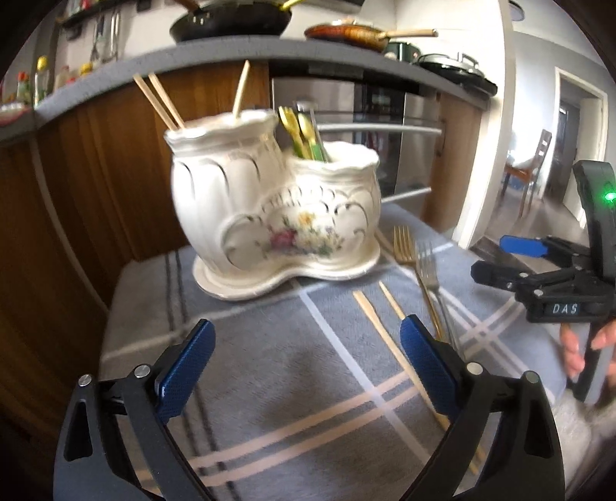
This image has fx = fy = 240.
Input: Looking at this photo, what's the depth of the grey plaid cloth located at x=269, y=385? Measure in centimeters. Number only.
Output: 14.9
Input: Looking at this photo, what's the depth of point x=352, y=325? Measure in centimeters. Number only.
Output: 19.3
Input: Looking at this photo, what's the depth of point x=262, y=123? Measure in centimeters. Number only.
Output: 13.4
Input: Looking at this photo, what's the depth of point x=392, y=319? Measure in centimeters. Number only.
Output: 19.5
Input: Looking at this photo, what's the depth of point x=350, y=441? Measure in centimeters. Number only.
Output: 11.5
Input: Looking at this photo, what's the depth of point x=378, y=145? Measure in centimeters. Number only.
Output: 57.0
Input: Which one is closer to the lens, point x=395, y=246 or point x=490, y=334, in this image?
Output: point x=490, y=334
